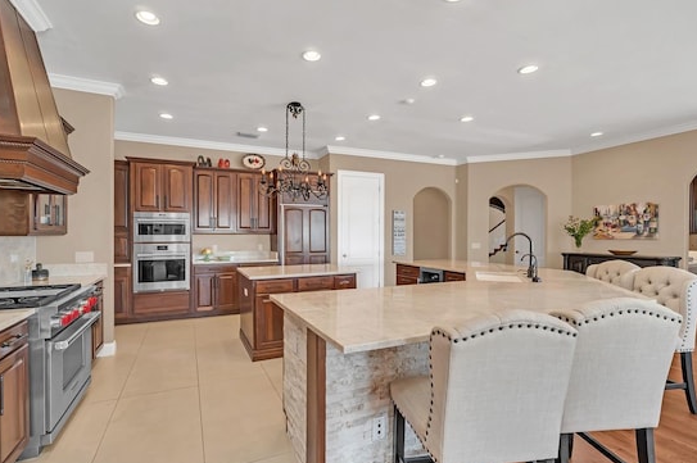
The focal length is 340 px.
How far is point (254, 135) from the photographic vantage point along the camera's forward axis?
17.8ft

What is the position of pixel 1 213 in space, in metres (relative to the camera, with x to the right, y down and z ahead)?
(-2.70, -0.14, 2.55)

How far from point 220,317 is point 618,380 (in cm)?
503

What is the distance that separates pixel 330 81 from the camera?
11.8 feet

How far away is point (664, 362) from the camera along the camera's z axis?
145cm

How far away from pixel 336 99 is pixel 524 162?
442 cm

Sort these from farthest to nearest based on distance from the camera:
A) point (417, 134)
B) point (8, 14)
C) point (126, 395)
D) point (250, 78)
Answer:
1. point (417, 134)
2. point (250, 78)
3. point (126, 395)
4. point (8, 14)

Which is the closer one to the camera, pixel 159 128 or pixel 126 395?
pixel 126 395

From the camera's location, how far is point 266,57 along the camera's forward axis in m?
3.06

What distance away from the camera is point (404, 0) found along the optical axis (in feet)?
7.80

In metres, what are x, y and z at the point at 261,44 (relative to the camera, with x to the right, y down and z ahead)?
(-0.73, -1.55, 2.86)

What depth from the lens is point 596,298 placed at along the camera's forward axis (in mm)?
2417

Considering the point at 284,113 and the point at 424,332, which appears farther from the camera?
the point at 284,113

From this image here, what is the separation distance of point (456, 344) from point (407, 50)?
2.68 m

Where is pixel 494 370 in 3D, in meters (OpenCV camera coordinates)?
(0.50, 0.48, 1.20)

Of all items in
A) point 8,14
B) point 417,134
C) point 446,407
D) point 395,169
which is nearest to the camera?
point 446,407

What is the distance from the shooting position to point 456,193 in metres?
7.34

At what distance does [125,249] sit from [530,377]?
17.4ft

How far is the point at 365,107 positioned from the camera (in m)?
4.33

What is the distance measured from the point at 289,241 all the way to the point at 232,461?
3925 millimetres

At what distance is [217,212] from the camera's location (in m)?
5.52

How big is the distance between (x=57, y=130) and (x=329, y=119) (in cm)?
308

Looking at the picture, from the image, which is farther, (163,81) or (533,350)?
(163,81)
